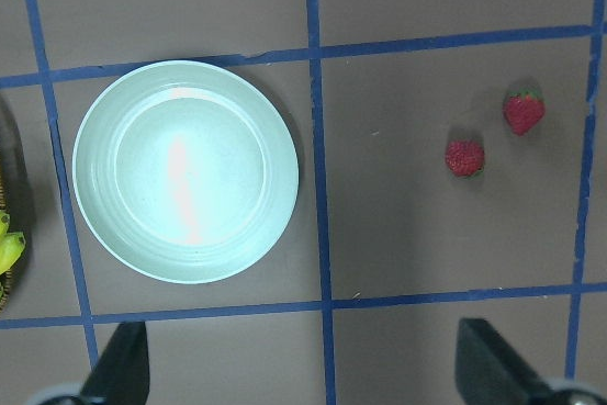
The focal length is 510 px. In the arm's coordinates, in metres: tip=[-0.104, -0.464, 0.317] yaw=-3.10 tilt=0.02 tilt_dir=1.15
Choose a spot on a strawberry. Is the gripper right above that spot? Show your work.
Strawberry: pixel (464, 155)
Where the gripper would land: (289, 172)
Error right in the image ≈ 0.148 m
Error up in the image ≈ 0.016 m
Image right, in the arm's axes = (cos(yaw), sin(yaw)) = (cos(-3.10), sin(-3.10)) = (-0.999, -0.042)
Image up, in the arm's axes = (-sin(yaw), cos(yaw)) = (0.042, -0.999)
Move = error right × image right + error up × image up = 0.148 × (-0.999, -0.042) + 0.016 × (0.042, -0.999) = (-0.147, -0.022) m
Goal = tip + move = (-0.104, -0.464) + (-0.147, -0.022) = (-0.251, -0.486) m
Length of the move = √((-0.147)² + (-0.022)²) = 0.149 m
Lined up (within 0.02 m)? 0.149 ≥ 0.02, so no
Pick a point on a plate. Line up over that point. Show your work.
Plate: pixel (186, 171)
Where the gripper would land: (289, 172)
Error right in the image ≈ -0.093 m
Error up in the image ≈ 0.001 m
Image right, in the arm's axes = (cos(yaw), sin(yaw)) = (cos(-3.10), sin(-3.10)) = (-0.999, -0.042)
Image up, in the arm's axes = (-sin(yaw), cos(yaw)) = (0.042, -0.999)
Move = error right × image right + error up × image up = -0.093 × (-0.999, -0.042) + 0.001 × (0.042, -0.999) = (0.093, 0.003) m
Goal = tip + move = (-0.104, -0.464) + (0.093, 0.003) = (-0.011, -0.461) m
Length of the move = √(0.093² + 0.003²) = 0.093 m
Already lined up (within 0.02 m)? 0.093 ≥ 0.02, so no
